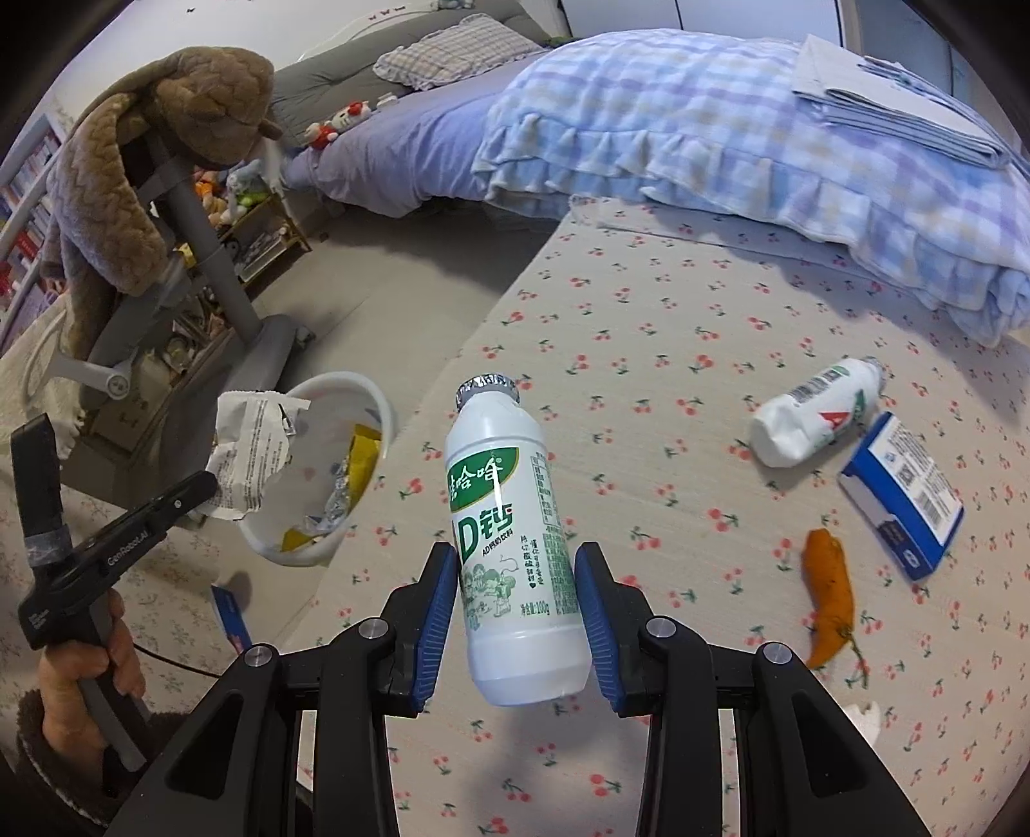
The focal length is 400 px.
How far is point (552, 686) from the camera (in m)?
0.094
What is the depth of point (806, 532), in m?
0.178
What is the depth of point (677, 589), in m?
0.188
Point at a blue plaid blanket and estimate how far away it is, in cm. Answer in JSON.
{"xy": [599, 132], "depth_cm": 31.5}
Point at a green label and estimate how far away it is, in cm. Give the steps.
Pixel: (481, 472)
Opposite edges: (449, 491), (518, 452)
Span in pixels = sqrt((518 - 449)**2 + (491 - 452)**2) = 79 px
Actual span ~ 2.6 cm
Distance from the camera = focal length * actual span / span in pixels = 400 * 2.6 / 79 = 13.2 cm
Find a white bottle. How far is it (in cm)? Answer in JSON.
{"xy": [523, 623], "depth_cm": 10.0}
